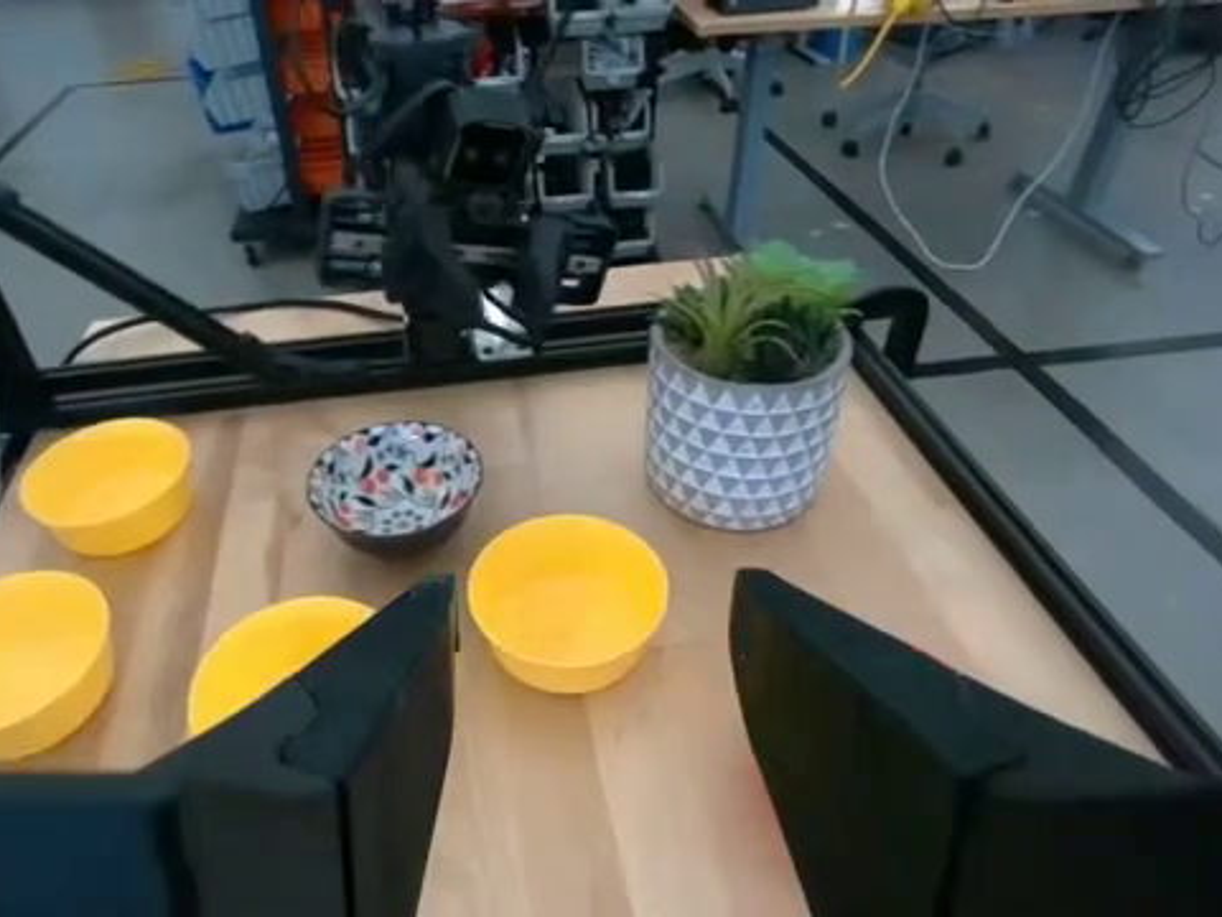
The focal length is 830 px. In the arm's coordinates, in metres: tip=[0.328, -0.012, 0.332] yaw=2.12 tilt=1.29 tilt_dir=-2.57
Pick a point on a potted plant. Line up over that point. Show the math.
Potted plant: at (752, 390)
Where the gripper would land: below the image
Error right in the image: about 0.123 m
Error up in the image: about 0.353 m
Image right, in the arm's axes = (cos(yaw), sin(yaw)) = (cos(2.12), sin(2.12)) = (-0.522, 0.853)
Image up, in the arm's axes = (-sin(yaw), cos(yaw)) = (-0.853, -0.522)
Move = error right * image right + error up * image up = 0.123 * (-0.522, 0.853) + 0.353 * (-0.853, -0.522) = (-0.365, -0.079) m
Target = tip + move = (0.328, -0.012) + (-0.365, -0.079) = (-0.037, -0.091) m
Length of the move = sqrt((-0.365)^2 + (-0.079)^2) = 0.373 m
Lined up already (within 0.02 m)? 0.373 >= 0.02, so no
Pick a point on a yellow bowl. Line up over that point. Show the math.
Yellow bowl: at (568, 599)
Where the gripper would land: below the image
Error right in the image: about 0.005 m
Error up in the image: about 0.297 m
Image right, in the arm's axes = (cos(yaw), sin(yaw)) = (cos(2.12), sin(2.12)) = (-0.522, 0.853)
Image up, in the arm's axes = (-sin(yaw), cos(yaw)) = (-0.853, -0.522)
Move = error right * image right + error up * image up = 0.005 * (-0.522, 0.853) + 0.297 * (-0.853, -0.522) = (-0.256, -0.151) m
Target = tip + move = (0.328, -0.012) + (-0.256, -0.151) = (0.072, -0.163) m
Length of the move = sqrt((-0.256)^2 + (-0.151)^2) = 0.297 m
Lined up already (within 0.02 m)? 0.297 >= 0.02, so no
